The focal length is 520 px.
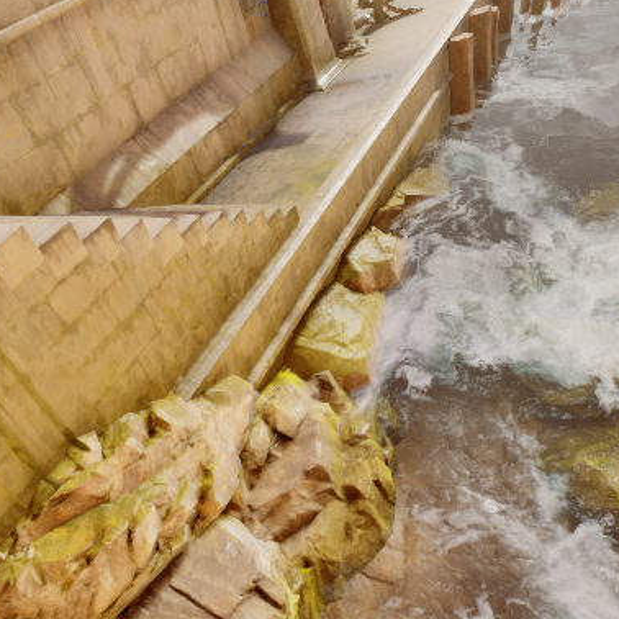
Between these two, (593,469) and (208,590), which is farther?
(593,469)

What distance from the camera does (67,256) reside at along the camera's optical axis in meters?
3.89

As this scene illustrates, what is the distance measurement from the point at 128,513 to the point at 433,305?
636cm

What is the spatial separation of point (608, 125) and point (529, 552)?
10.3m

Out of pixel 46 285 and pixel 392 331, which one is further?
pixel 392 331

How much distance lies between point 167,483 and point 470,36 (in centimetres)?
1087

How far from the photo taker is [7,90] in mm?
5957

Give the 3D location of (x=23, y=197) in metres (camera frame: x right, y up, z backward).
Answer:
(-3.58, 1.40, -6.24)

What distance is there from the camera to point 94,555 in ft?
12.0

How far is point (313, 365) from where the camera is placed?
22.0 feet

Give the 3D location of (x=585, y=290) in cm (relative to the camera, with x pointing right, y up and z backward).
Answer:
(362, 22, -759)

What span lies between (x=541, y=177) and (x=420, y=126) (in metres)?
2.80

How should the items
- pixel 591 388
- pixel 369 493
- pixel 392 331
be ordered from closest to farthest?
1. pixel 369 493
2. pixel 591 388
3. pixel 392 331

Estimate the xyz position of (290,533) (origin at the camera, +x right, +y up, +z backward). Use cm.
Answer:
(-20, -222, -507)

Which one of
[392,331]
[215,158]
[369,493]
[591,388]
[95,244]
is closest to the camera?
[95,244]

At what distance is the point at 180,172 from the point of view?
8.20 meters

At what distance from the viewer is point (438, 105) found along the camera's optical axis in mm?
11660

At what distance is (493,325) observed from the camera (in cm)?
780

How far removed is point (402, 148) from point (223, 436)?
6.59 meters

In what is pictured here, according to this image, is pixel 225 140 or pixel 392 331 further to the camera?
pixel 225 140

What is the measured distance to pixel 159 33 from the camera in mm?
8096

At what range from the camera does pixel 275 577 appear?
15.0ft

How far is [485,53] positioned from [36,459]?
1305cm
